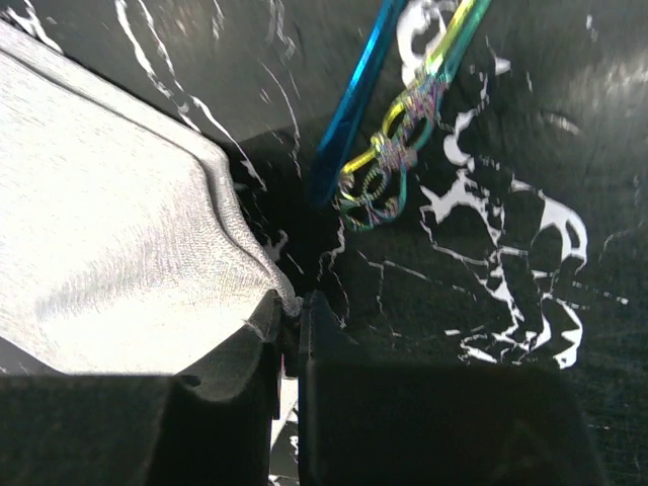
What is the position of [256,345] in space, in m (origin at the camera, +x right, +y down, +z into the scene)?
(-0.014, 0.022, 0.093)

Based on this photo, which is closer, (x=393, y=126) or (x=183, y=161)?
(x=393, y=126)

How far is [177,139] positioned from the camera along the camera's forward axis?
6.95 inches

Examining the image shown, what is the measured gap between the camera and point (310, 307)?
0.122m

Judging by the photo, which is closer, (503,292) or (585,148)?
(585,148)

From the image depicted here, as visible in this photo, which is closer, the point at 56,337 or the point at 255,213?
the point at 255,213

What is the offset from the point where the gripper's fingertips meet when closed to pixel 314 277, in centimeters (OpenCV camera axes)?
(0.6, -0.3, 4.9)

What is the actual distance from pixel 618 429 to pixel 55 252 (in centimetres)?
29.5

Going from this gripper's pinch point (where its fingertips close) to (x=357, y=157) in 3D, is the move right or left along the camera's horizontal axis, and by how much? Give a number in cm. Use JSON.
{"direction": "right", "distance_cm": 2.2}

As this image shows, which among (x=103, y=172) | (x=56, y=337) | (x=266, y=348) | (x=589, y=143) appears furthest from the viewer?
(x=56, y=337)

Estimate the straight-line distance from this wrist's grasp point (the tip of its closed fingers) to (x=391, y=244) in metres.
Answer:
0.047

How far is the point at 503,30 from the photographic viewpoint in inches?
4.72

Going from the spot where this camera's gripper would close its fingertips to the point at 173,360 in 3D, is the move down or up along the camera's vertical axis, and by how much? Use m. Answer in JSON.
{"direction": "down", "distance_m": 0.051}

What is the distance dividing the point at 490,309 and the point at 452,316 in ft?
0.053

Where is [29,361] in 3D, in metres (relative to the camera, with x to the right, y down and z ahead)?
(-0.256, 0.103, 0.373)

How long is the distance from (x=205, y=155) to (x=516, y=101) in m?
0.114

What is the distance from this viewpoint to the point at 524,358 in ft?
0.600

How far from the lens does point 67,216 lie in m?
0.225

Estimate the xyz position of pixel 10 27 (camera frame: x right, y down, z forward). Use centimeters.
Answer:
(-12.7, -8.7, 17.5)

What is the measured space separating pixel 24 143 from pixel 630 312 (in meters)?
0.268

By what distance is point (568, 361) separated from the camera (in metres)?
0.176

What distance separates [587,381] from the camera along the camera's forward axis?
17.8 cm

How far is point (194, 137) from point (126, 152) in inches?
1.49

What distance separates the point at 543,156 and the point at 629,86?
0.089ft

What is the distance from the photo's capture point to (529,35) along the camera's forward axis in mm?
119

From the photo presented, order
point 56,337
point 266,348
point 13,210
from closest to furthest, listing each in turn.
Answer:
point 266,348 → point 13,210 → point 56,337

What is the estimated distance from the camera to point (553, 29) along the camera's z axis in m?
0.116
